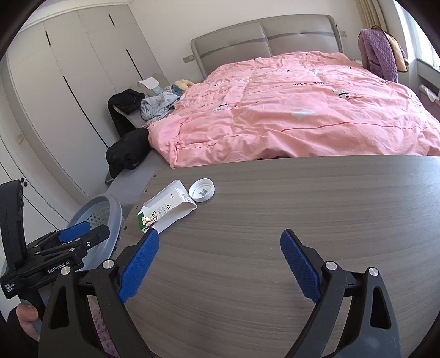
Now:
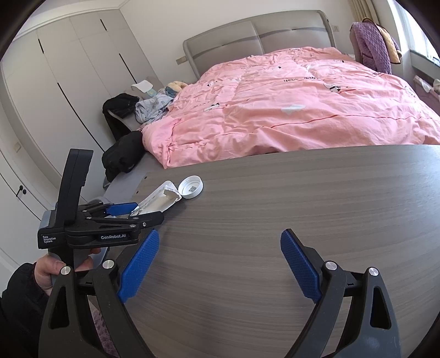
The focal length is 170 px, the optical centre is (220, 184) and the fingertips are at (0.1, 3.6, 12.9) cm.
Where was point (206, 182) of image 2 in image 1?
[217, 184]
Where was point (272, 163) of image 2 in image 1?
[283, 168]
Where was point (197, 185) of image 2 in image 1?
[208, 188]
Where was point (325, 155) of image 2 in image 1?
[336, 162]
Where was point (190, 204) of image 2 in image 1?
[199, 206]
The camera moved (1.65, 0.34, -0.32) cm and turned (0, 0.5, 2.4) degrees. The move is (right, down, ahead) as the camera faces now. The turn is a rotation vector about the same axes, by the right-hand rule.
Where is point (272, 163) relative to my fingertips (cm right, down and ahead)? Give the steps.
Same point in image 1: (283, 168)
Lens distortion: too large to triangulate
Estimated depth ≈ 24.0 cm
Right of the camera ≈ 7.7 cm
Down from the camera ≈ -3.1 cm
From the fingertips = (right, down, depth) - fingertips = (7.7, -3.1, 24.0) - (0.1, 3.6, 12.9) = (7.6, -6.7, 11.1) cm
Between the fingers? no
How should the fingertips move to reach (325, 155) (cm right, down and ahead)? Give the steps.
Same point in image 1: (336, 162)
Lens distortion: too large to triangulate
Estimated depth ≈ 21.0 cm
Right of the camera ≈ 15.4 cm
Down from the camera ≈ -4.3 cm
From the fingertips = (right, down, depth) - fingertips = (15.4, -4.3, 21.0) - (0.1, 3.6, 12.9) = (15.3, -7.9, 8.1) cm
Between the fingers? no
